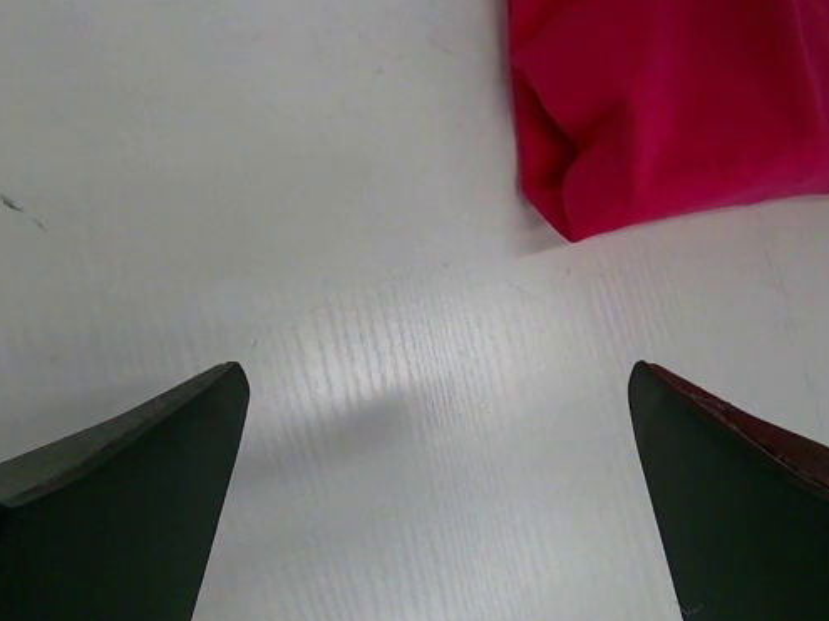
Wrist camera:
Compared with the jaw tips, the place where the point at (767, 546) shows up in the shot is lower.
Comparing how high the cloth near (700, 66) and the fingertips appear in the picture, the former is higher.
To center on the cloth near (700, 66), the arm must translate right.
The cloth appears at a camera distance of 24.8 cm.
